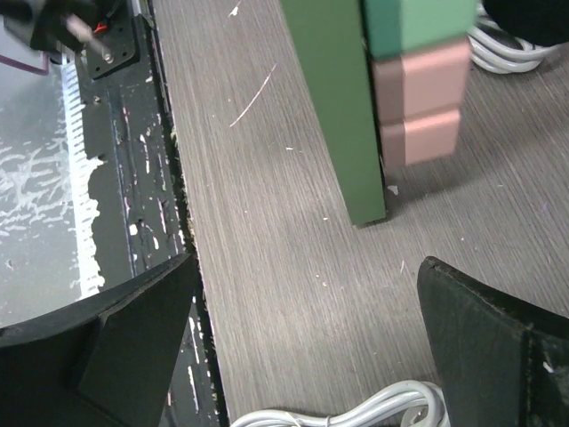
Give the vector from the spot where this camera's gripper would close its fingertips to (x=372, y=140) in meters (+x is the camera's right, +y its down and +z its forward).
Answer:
(0.039, -0.058, 0.050)

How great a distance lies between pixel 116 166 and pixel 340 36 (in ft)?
1.18

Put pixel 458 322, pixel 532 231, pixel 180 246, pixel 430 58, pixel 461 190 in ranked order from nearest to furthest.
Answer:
1. pixel 458 322
2. pixel 430 58
3. pixel 532 231
4. pixel 461 190
5. pixel 180 246

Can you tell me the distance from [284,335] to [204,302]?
89 millimetres

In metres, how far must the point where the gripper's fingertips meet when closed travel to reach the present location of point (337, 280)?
0.17

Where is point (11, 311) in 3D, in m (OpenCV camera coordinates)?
(-0.296, 0.107, 0.434)

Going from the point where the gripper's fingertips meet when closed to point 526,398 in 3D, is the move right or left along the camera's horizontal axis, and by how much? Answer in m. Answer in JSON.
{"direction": "right", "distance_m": 0.040}

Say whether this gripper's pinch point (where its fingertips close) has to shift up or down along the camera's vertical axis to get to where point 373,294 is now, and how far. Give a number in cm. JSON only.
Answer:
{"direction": "down", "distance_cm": 4.4}

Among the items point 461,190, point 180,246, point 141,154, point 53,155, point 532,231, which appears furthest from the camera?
point 53,155

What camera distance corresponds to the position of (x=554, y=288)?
0.839 ft

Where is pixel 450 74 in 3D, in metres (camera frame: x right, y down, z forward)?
(0.068, -0.057, 0.153)

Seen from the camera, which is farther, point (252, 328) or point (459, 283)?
point (252, 328)

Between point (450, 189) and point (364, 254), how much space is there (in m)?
0.09

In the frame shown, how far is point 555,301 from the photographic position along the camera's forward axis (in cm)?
25.4

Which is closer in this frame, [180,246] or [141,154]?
[180,246]

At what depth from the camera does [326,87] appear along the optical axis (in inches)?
6.33

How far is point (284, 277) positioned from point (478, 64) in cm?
24.2

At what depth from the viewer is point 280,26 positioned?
0.41 metres

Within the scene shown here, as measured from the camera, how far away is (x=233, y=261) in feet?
1.17

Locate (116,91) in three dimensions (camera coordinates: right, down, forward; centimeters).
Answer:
(-19.7, -14.4, 46.8)

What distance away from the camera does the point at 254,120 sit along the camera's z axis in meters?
0.39

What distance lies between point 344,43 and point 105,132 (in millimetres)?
389

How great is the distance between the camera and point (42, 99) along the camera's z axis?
1.680 feet

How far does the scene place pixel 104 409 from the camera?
0.09 m

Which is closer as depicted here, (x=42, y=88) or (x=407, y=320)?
(x=407, y=320)

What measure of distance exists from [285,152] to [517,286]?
22.4 cm

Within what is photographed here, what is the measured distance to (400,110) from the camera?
0.567ft
